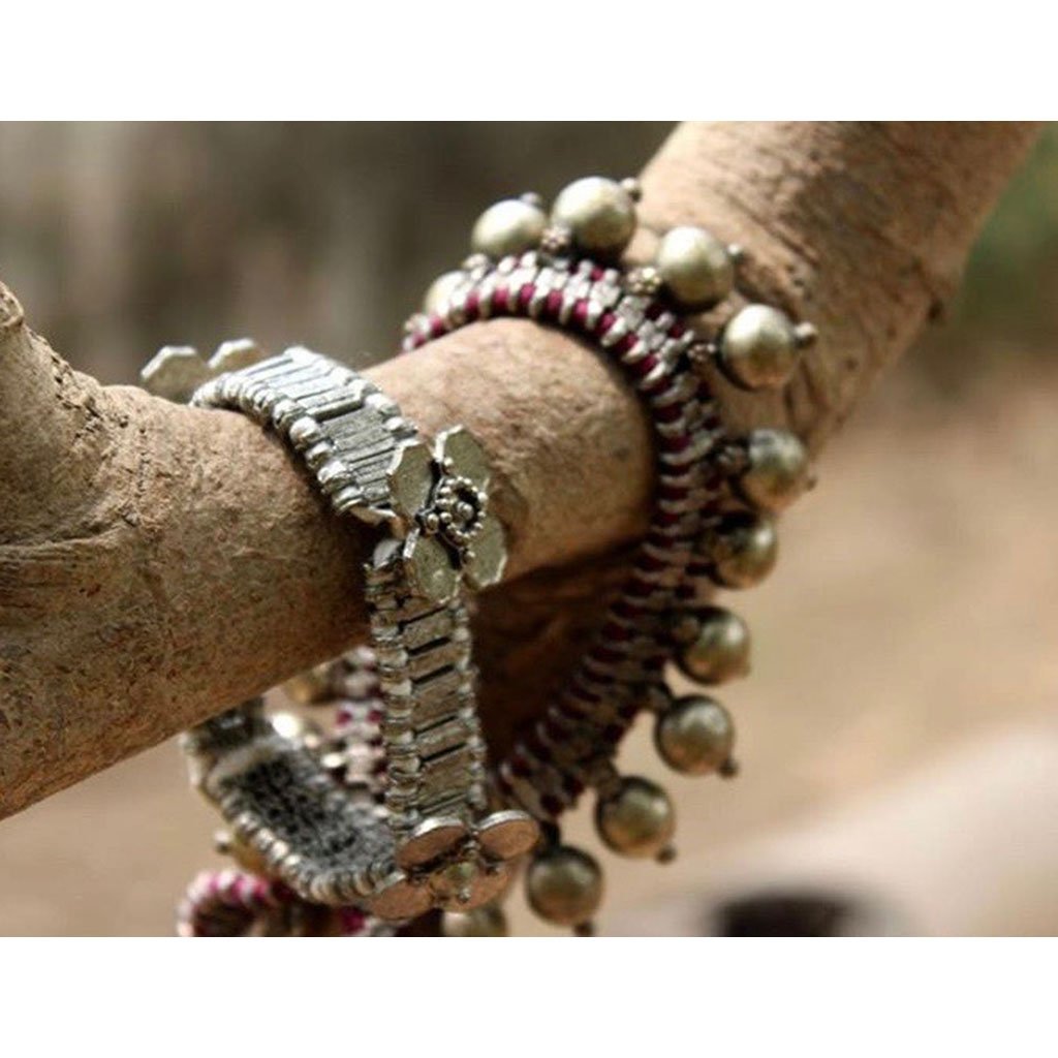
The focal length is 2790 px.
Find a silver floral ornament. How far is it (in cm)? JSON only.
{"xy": [445, 516], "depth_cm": 27.6}
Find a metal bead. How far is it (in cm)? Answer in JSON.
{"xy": [758, 348], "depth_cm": 31.0}
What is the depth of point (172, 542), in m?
0.265
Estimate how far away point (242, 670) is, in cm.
27.4
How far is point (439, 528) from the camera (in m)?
0.276
